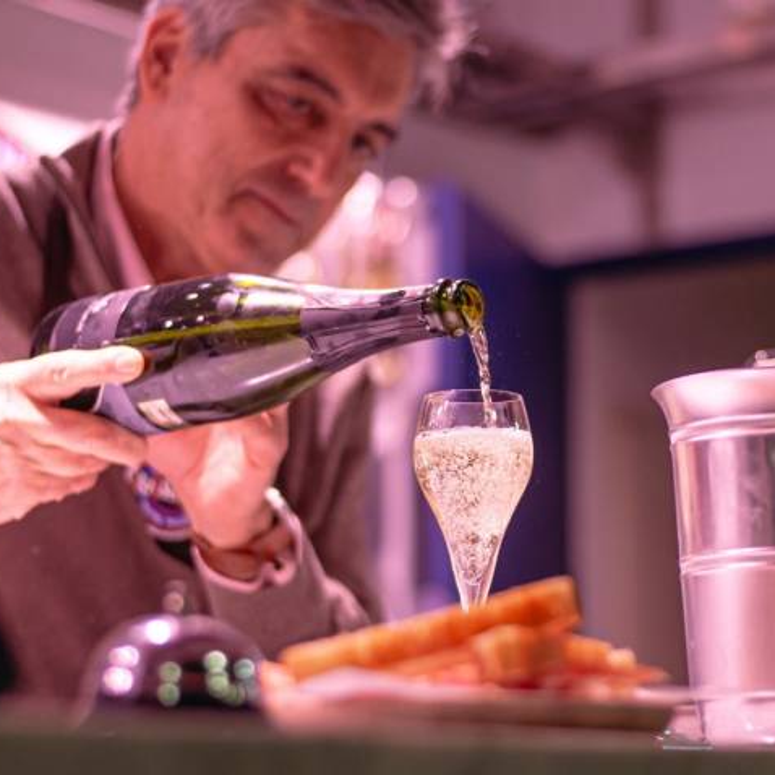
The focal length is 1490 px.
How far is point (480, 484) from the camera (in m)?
1.060
